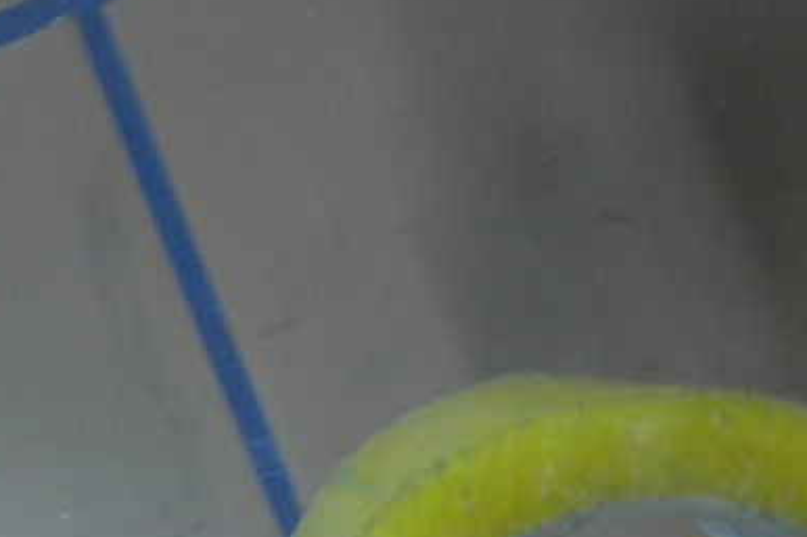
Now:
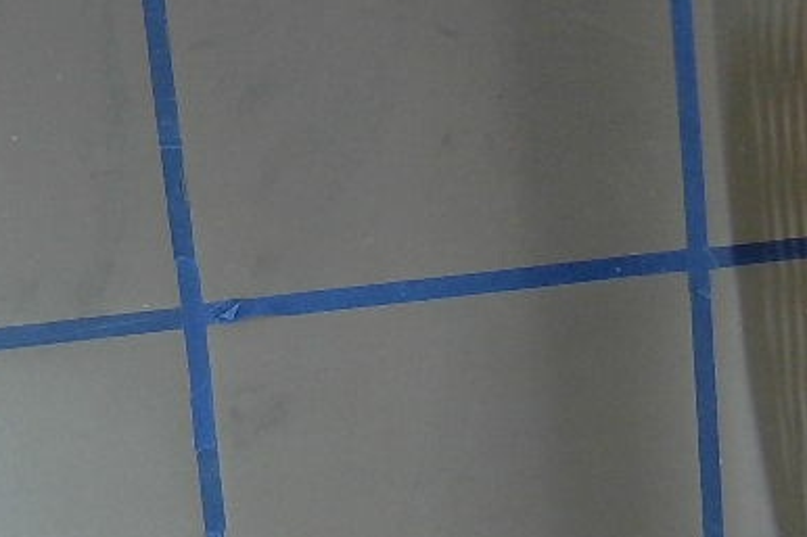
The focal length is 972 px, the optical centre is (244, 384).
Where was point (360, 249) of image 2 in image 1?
out of view
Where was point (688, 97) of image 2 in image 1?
out of view
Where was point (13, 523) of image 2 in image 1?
out of view
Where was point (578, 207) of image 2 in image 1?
out of view
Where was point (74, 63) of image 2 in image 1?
[114, 397]
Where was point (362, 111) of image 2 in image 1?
[522, 356]
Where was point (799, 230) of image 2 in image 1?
out of view
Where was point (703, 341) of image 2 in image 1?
out of view
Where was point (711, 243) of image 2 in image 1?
out of view
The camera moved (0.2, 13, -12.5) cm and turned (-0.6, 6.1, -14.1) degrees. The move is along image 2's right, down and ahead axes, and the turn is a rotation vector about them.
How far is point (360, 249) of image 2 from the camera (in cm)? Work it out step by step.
Same point in image 1: out of view, so can't triangulate
Depth ≈ 45.0 cm
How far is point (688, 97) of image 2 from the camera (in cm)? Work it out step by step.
Same point in image 1: out of view, so can't triangulate
Depth ≈ 44.9 cm
